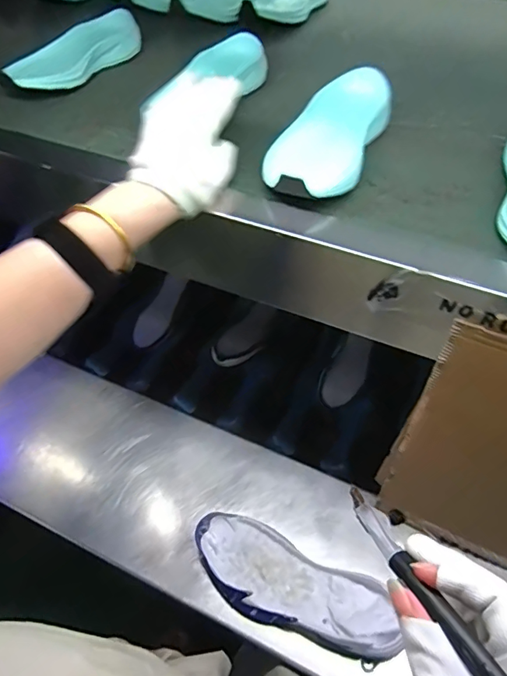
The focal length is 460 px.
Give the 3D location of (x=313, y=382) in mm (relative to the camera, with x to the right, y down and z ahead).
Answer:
(106, 78, 810)

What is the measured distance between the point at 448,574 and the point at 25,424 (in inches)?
26.26

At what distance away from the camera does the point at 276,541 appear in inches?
23.37

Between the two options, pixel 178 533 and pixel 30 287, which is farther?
pixel 178 533

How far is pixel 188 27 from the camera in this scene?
68.5cm

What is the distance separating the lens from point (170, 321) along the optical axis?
2.925 ft

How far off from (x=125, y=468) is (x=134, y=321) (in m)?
0.30

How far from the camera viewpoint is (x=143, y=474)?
682mm

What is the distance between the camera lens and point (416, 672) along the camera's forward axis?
0.794 feet

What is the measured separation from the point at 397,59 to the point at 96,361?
2.258 feet

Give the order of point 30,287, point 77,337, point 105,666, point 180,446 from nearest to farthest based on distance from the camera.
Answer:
point 105,666, point 30,287, point 180,446, point 77,337

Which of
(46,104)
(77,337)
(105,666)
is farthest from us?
(77,337)

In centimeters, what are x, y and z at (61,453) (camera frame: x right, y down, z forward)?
(-29.4, 17.7, 70.6)

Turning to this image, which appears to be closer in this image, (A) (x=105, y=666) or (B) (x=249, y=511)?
(A) (x=105, y=666)

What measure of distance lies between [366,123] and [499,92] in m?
0.25

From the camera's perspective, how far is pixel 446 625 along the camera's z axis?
9.79 inches

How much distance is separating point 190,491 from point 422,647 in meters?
0.46

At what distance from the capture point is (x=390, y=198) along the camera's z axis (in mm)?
421

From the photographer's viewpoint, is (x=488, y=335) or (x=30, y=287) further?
(x=488, y=335)

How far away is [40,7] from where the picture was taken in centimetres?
74.9

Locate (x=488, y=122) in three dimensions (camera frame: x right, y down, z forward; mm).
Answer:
(269, -247, 529)

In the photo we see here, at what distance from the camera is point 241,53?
568mm

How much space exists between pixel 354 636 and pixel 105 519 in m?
0.35
